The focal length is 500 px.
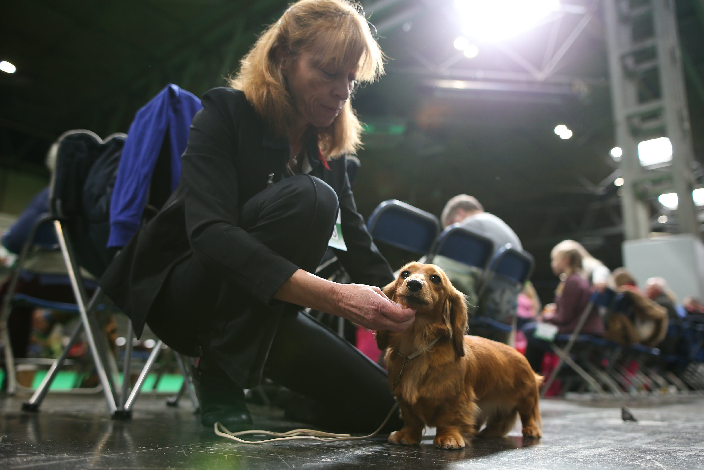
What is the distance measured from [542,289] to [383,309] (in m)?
19.9

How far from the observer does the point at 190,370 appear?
5.58 ft

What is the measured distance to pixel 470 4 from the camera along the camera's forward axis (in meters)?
6.02

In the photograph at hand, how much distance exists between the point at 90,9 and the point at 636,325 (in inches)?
313

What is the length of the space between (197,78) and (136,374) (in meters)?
4.59

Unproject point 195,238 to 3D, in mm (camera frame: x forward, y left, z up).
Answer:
(1041, 326, -8)

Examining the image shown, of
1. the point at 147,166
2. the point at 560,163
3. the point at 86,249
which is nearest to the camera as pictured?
the point at 147,166

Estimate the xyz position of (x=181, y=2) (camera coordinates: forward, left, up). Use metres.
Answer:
(6.83, 2.33, 3.19)

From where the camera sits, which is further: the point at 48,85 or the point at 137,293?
the point at 48,85

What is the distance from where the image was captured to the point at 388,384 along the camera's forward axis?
140 cm

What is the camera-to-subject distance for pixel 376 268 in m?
1.46

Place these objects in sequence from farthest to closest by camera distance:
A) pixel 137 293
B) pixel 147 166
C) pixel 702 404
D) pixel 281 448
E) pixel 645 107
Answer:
1. pixel 645 107
2. pixel 702 404
3. pixel 147 166
4. pixel 137 293
5. pixel 281 448

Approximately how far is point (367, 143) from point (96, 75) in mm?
6906

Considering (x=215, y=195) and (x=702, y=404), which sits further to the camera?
(x=702, y=404)

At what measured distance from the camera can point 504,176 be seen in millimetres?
11335

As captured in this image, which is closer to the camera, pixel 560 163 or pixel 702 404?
pixel 702 404

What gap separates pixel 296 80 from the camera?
1.30 m

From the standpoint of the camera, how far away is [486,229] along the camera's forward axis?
3145 mm

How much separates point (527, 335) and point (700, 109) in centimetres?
934

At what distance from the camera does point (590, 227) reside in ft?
48.2

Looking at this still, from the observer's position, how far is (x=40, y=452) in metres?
0.91

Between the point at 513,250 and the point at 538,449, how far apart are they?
160 cm

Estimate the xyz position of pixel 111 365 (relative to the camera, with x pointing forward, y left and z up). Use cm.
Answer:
(214, 102, -55)
